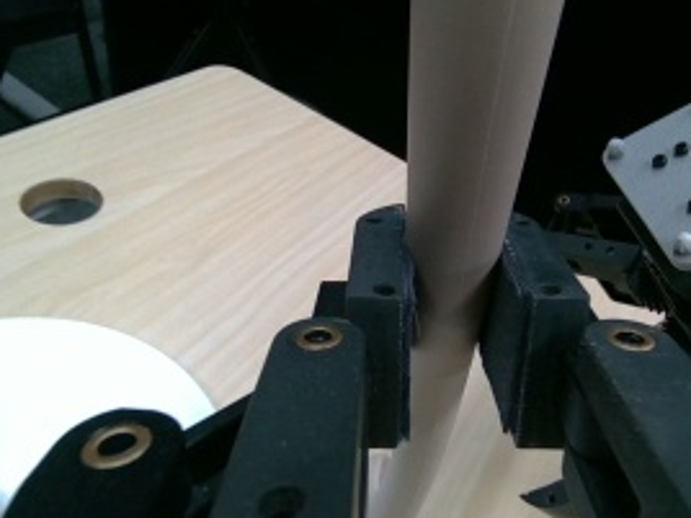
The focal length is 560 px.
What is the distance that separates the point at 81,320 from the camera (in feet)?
1.110

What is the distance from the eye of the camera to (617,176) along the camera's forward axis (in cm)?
17.2

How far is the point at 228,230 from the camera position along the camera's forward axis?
1.365 feet

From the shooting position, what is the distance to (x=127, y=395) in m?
0.299

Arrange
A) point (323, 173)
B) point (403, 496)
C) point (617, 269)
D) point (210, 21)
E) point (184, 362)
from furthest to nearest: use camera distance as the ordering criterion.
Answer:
point (210, 21), point (323, 173), point (184, 362), point (617, 269), point (403, 496)

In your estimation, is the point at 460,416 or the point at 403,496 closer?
the point at 403,496

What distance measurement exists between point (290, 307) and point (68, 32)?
0.996 metres

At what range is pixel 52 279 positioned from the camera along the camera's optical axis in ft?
1.167

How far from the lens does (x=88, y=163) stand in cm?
44.1

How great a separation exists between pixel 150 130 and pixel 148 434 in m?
0.464

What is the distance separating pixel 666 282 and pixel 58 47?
2.005m

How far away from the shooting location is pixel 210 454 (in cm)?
7.1

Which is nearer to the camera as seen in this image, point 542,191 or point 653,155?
point 653,155

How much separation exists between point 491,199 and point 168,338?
29.3 centimetres

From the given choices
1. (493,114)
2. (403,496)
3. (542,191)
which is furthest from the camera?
(542,191)

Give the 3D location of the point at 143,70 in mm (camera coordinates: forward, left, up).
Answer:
(1635, 564, 531)

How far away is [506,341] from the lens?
0.087m

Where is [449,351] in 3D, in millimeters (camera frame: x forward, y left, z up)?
(103, -20, -17)

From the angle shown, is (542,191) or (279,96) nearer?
(279,96)

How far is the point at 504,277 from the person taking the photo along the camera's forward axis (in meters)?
0.090

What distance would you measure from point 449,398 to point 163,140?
0.422 m

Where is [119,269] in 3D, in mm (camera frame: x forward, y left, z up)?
(372, 142, -6)

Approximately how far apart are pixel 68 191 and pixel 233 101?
181 millimetres
